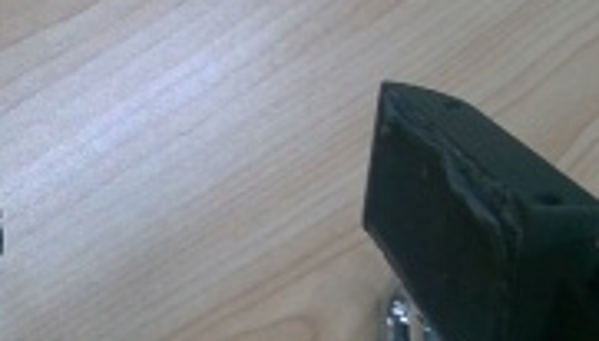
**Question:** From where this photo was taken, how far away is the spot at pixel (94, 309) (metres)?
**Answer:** It's about 0.158 m away.

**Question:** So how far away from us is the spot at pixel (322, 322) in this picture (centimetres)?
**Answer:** Depth: 18.0 cm.

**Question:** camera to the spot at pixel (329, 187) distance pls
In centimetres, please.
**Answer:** About 19.8 cm from the camera.

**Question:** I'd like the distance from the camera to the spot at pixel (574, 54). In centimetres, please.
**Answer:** Somewhere near 25.9 cm.

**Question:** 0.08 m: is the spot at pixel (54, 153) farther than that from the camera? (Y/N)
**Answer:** Y.

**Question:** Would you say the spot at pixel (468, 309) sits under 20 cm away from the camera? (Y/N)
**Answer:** Y.

